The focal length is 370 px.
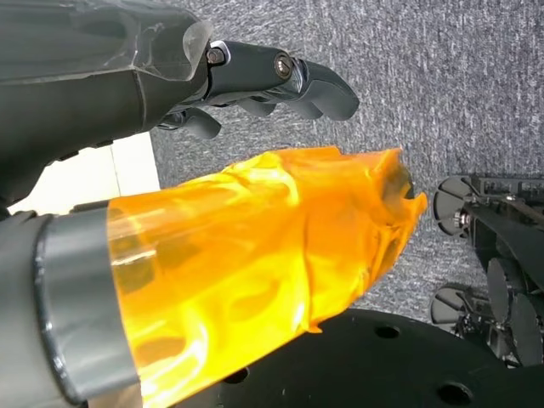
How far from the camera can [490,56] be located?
52.9 cm

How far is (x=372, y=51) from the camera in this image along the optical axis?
634 mm

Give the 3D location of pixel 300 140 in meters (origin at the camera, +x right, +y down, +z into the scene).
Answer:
(0.058, -0.131, 0.772)

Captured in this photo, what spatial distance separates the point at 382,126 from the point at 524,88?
209 mm

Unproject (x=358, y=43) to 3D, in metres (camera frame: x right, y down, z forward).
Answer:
(0.149, -0.278, 0.646)

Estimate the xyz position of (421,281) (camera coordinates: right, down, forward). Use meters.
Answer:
(0.269, 0.141, 0.673)

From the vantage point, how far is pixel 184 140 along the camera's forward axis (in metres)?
1.011

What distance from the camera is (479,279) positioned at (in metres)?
0.609

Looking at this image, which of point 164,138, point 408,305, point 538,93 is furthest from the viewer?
point 164,138

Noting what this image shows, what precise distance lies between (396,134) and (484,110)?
0.137m

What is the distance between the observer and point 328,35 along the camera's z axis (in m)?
0.676

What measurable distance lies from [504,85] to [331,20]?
0.307m

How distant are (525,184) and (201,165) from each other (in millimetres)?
725

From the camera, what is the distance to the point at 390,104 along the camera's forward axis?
0.637m

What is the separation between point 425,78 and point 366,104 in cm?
10.6

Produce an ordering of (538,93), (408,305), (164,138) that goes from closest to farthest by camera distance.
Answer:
(538,93), (408,305), (164,138)

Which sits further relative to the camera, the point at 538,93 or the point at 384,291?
the point at 384,291

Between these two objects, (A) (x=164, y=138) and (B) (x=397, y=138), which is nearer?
(B) (x=397, y=138)

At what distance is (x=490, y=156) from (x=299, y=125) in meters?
0.352

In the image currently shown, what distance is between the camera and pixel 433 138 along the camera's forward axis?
60.5 cm

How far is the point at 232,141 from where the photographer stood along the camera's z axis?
2.935ft

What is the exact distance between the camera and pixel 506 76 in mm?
521

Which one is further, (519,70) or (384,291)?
(384,291)
